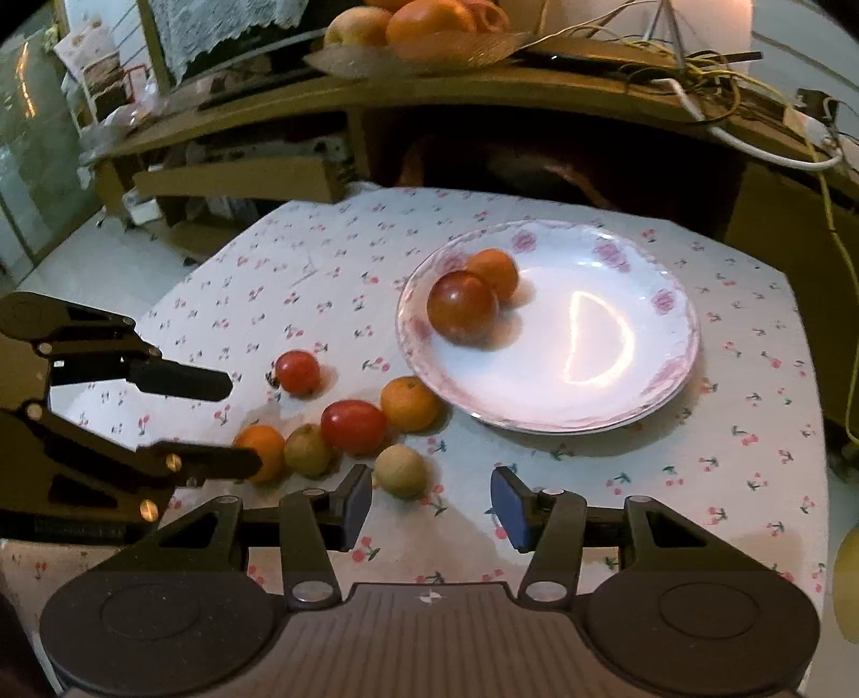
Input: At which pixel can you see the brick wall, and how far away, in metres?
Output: The camera can't see the brick wall from here.
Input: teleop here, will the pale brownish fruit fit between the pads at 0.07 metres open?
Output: Yes.
